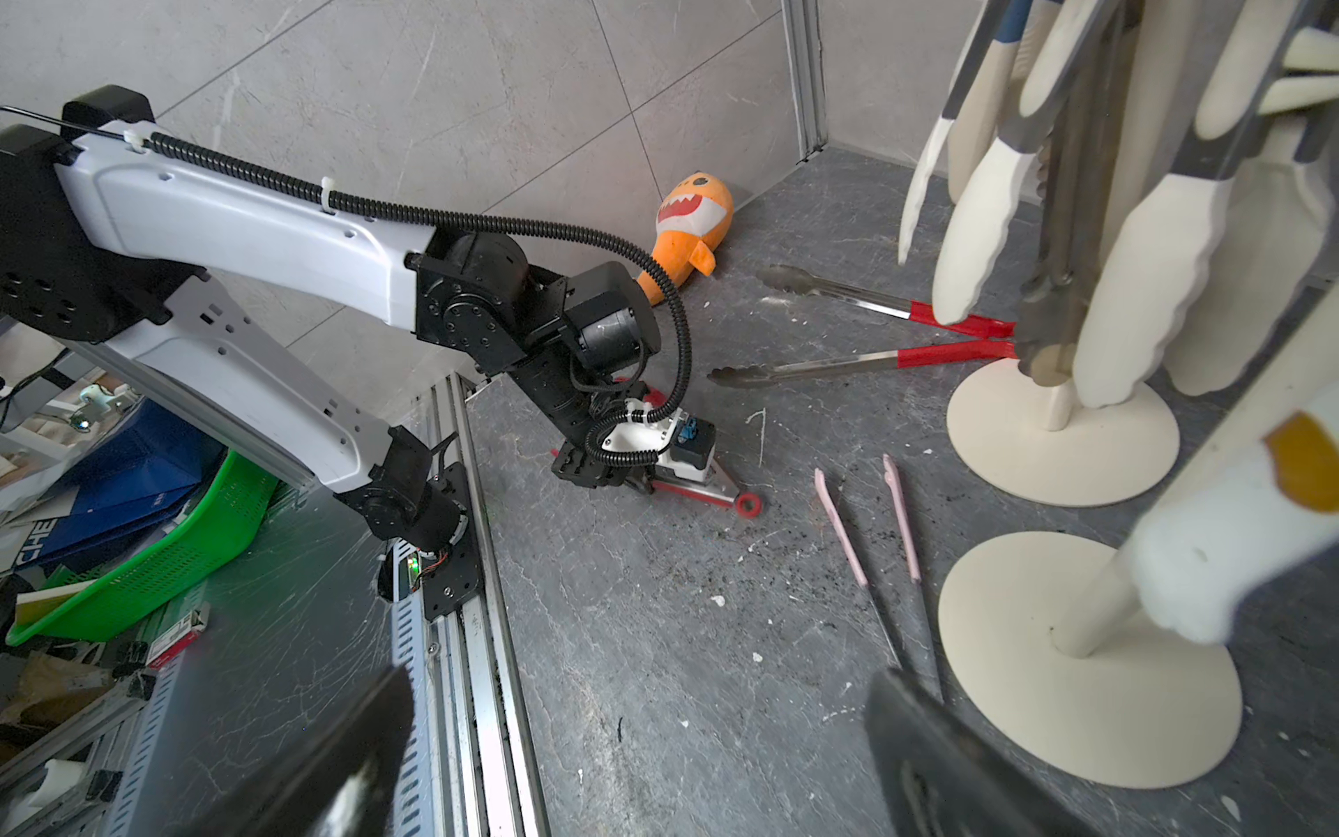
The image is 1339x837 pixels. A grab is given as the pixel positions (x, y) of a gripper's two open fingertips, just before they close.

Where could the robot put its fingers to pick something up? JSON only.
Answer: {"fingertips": [[870, 503], [928, 497]]}

